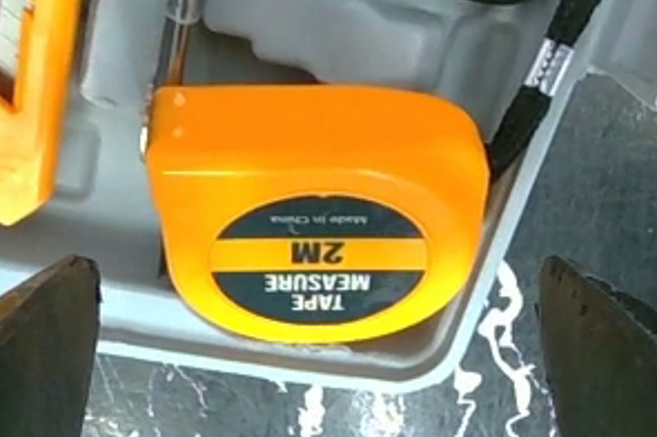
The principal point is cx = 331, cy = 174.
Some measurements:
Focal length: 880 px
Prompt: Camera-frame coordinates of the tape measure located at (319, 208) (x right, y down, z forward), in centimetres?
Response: [-0.2, 0.6, 15.4]

